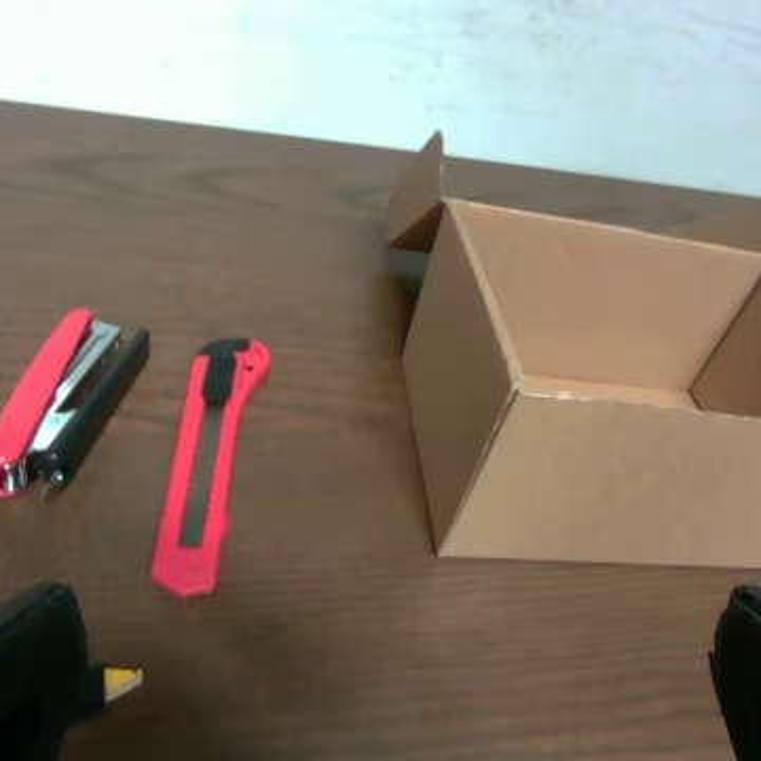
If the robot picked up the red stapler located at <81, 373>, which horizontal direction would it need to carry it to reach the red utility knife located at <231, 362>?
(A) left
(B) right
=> B
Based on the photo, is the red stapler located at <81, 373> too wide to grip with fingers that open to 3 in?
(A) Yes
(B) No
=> B
